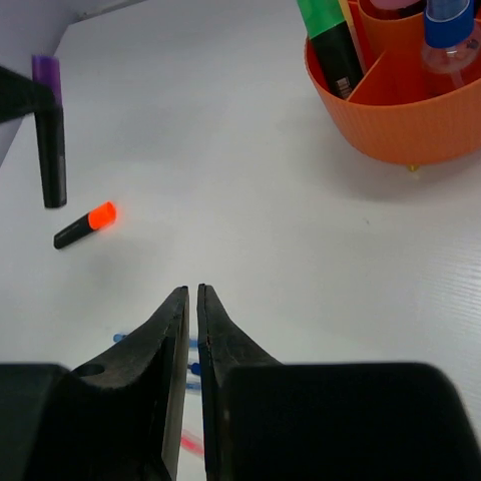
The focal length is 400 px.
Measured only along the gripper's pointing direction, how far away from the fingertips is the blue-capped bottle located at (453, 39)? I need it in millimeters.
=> 139 millimeters
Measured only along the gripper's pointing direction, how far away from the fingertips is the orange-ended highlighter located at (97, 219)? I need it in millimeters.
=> 256 millimeters
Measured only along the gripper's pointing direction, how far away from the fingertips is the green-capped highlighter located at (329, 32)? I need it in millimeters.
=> 207 millimeters
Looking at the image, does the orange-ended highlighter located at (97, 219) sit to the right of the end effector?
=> no
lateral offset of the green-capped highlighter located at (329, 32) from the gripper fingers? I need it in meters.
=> 0.091 meters to the right
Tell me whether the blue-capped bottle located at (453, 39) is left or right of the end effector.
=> right
